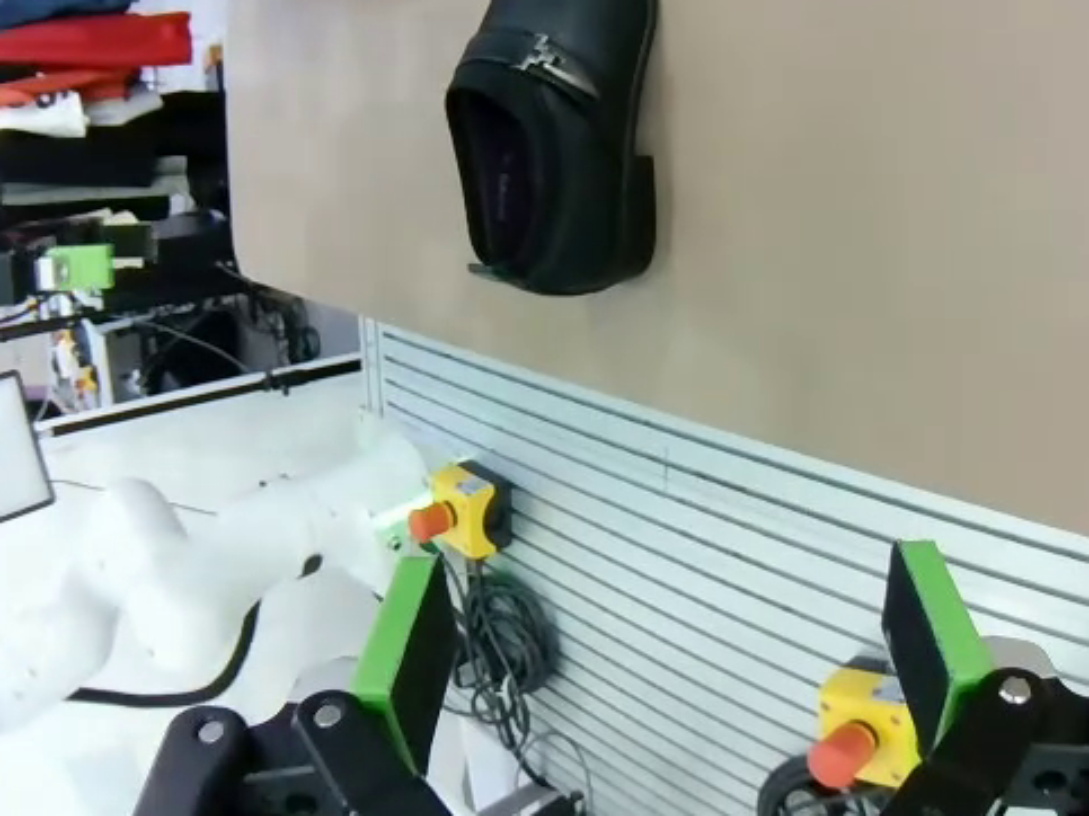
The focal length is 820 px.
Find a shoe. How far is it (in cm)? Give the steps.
Location: (544, 98)
Edge pixels: (459, 66), (643, 68)
Size in pixels = √((643 − 459)² + (68 − 66)²) = 184 px
Physical size ≈ 9.9 cm
Depth = focal length × physical size ÷ size in pixels = 820 × 9.9 ÷ 184 = 44.1 cm
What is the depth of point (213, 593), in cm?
70.7
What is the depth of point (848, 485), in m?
0.573
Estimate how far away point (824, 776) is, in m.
0.494
